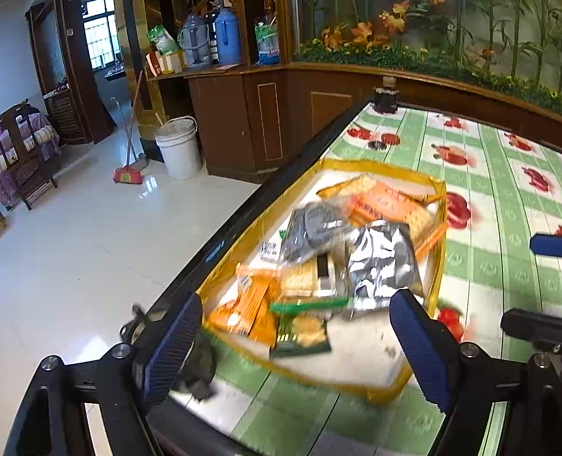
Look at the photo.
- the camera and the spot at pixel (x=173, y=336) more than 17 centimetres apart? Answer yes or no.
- No.
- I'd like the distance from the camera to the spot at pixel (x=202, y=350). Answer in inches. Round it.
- ~8 inches.
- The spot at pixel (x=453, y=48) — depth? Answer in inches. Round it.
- ~37 inches.
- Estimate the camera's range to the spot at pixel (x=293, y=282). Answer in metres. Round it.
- ~0.23 metres.
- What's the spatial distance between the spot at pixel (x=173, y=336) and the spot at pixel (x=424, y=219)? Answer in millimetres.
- ~253 millimetres.
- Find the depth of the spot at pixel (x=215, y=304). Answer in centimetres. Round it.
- ~26 centimetres.
